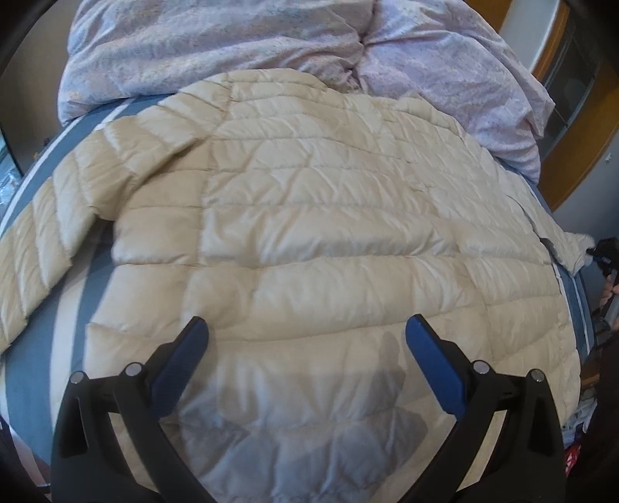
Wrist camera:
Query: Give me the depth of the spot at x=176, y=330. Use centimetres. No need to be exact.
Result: 11 centimetres
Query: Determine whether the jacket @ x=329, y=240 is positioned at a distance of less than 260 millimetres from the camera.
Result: Yes
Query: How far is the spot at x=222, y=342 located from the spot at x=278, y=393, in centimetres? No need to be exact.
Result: 4 centimetres
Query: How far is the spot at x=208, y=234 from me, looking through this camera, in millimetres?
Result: 142 millimetres
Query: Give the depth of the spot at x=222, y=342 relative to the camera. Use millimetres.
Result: 110 millimetres
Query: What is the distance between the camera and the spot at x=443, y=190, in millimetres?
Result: 224 millimetres
